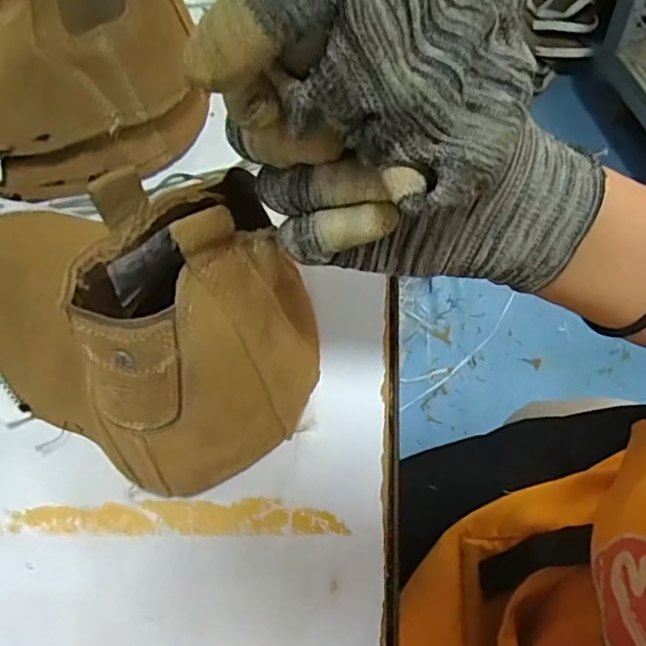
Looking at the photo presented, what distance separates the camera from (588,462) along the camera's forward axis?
0.459m

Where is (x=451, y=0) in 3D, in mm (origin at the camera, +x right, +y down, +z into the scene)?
(44, -103, 204)

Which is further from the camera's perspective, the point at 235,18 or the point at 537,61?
the point at 537,61

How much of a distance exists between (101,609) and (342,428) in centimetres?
16.0

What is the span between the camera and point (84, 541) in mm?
332

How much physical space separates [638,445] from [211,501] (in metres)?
0.246

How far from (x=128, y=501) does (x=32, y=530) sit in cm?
5.6

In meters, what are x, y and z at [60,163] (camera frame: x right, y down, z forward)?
(-0.177, -0.105, 0.456)

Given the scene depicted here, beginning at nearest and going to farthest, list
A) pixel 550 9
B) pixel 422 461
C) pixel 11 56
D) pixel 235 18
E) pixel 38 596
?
1. pixel 235 18
2. pixel 38 596
3. pixel 11 56
4. pixel 422 461
5. pixel 550 9

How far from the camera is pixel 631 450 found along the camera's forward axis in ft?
1.030

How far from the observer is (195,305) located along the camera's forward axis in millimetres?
254

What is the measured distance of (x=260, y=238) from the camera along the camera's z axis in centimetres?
26.6

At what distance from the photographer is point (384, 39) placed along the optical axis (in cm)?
18.1

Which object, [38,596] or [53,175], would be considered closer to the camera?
[38,596]

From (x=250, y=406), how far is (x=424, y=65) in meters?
0.180

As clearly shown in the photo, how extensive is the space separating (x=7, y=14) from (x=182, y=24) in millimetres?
114

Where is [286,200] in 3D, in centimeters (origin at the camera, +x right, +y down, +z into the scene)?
(-1.2, -4.4, 23.7)

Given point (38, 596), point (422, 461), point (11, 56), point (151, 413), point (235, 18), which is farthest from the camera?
point (422, 461)

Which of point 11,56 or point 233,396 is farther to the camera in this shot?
point 11,56

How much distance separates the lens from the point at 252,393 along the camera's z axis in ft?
0.986

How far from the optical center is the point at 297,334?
1.056 ft

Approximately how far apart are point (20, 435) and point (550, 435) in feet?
1.400

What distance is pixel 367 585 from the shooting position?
29.4 cm
